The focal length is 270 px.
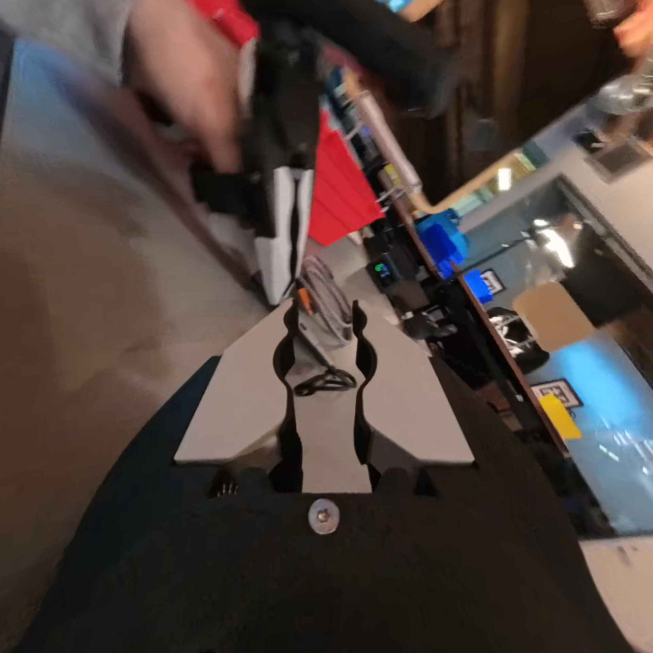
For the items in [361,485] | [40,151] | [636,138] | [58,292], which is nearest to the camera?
[58,292]

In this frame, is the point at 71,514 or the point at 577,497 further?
the point at 577,497

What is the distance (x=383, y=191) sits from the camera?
209.3 cm

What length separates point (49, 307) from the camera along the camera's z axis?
11.9cm

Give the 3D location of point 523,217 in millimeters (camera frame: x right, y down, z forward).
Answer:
(2549, -1412, 3550)

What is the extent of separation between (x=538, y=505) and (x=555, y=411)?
2.09m

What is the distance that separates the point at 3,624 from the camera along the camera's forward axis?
0.252ft

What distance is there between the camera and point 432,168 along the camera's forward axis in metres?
0.56

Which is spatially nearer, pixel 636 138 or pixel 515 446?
pixel 515 446

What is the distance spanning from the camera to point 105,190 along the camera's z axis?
0.17 m

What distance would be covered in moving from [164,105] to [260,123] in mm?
64

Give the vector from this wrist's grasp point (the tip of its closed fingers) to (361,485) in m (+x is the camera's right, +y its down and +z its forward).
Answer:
(0.030, 0.149, 0.081)

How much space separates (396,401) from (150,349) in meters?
0.13

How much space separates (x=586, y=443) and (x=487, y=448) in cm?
420.5

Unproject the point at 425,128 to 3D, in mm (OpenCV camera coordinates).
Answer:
(196, -392, 543)

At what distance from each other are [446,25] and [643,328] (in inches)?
155.72

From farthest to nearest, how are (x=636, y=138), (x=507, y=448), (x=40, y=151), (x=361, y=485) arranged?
(x=636, y=138) → (x=361, y=485) → (x=40, y=151) → (x=507, y=448)

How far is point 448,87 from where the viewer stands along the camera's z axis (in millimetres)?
136

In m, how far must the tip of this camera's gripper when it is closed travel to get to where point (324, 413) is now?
0.12

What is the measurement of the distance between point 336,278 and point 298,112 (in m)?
0.27

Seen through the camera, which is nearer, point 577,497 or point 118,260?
point 118,260

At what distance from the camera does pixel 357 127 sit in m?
0.57

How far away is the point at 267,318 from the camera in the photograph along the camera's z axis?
0.12 metres

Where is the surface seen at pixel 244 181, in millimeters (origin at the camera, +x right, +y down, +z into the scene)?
(-46, -82, 155)

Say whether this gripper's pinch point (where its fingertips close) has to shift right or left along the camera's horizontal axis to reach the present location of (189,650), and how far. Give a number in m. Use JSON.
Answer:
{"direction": "left", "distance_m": 0.018}

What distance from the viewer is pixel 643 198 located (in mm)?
2897

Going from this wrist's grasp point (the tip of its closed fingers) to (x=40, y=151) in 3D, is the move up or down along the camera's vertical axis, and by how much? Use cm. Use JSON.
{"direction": "up", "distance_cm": 8.1}
